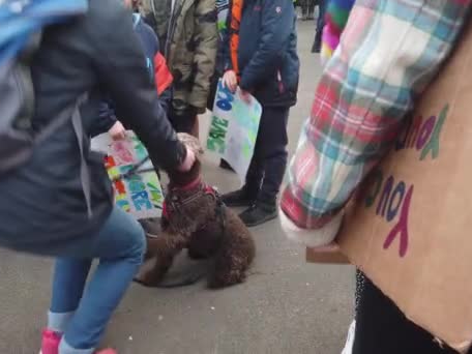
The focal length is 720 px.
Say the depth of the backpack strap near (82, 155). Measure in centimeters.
181.8 centimeters.
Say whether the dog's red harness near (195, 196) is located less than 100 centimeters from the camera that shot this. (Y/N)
N.
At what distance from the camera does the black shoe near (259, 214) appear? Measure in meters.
3.182 meters.
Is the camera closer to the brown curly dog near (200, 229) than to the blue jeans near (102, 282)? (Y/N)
N.
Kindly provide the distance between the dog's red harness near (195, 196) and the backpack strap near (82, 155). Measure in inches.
29.2 inches.
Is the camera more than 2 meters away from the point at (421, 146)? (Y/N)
N.
